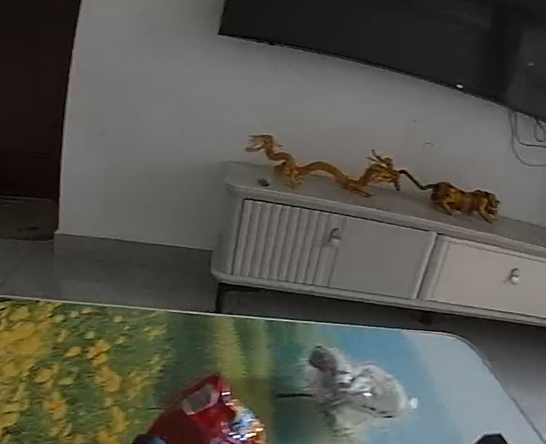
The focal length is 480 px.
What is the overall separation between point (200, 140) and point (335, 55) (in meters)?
0.500

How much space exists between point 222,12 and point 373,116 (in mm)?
596

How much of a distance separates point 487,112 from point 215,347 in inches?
58.21

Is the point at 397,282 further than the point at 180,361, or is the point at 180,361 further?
the point at 397,282

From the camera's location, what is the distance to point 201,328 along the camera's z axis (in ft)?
1.587

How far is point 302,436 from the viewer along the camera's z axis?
35.1cm

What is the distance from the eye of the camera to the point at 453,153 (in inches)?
62.92

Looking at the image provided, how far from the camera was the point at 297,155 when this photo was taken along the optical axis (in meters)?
1.556

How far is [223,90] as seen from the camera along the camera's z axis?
1477mm

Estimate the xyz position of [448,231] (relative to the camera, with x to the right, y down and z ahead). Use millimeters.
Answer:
(538, 18, 1394)

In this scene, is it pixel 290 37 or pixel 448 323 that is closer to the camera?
pixel 290 37

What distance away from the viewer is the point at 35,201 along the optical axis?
6.746ft

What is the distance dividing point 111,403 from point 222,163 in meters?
1.243

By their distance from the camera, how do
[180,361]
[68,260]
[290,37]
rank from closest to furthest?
1. [180,361]
2. [290,37]
3. [68,260]

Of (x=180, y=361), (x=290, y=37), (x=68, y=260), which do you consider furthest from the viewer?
(x=68, y=260)

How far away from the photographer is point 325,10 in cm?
135.0

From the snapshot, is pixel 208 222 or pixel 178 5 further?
pixel 208 222

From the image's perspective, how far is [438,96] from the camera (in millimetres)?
1536

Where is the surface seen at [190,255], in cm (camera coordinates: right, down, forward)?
(-28.5, 11.0, 163.4)

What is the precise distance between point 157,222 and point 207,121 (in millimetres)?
382

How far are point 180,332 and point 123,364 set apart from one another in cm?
8.2

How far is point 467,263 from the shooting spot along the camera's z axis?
1435mm

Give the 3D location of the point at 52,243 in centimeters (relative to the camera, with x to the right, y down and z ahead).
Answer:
(-84.5, 5.2, 168.3)
